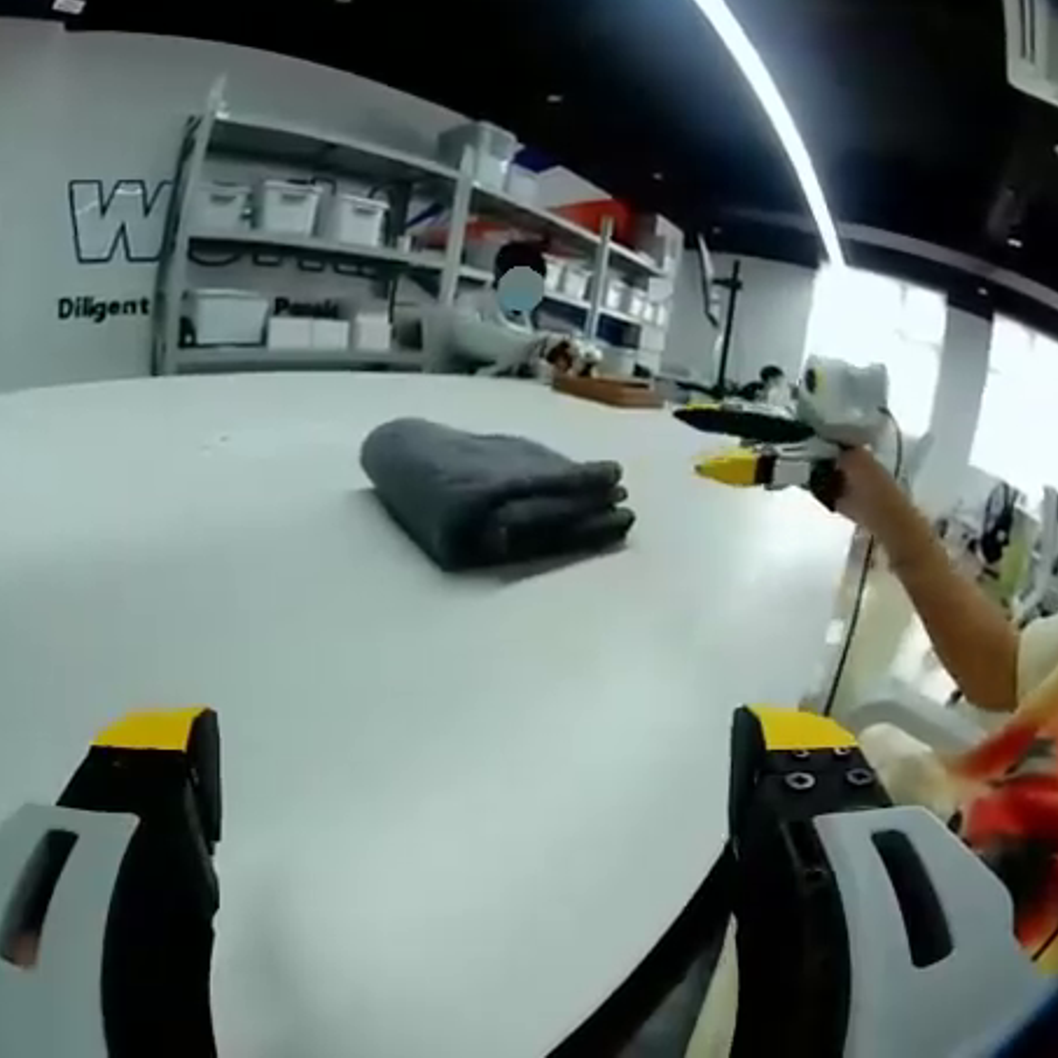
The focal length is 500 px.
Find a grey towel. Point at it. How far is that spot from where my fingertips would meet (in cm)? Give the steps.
Where the fingertips would meet: at (461, 687), depth: about 12.4 cm
Grey towel: at (479, 498), depth: about 32.2 cm
Forward = object depth - fingertip depth = 32.2 - 12.4 = 19.8 cm
Right of the fingertips: about 0.8 cm
Down from the fingertips: about -4.9 cm
Distance = sqrt(forward^2 + right^2 + down^2) = sqrt(19.8^2 + 0.8^2 + (-4.9)^2) = 20.4 cm
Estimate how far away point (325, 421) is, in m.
0.690
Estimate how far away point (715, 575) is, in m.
0.377
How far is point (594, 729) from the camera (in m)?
0.204
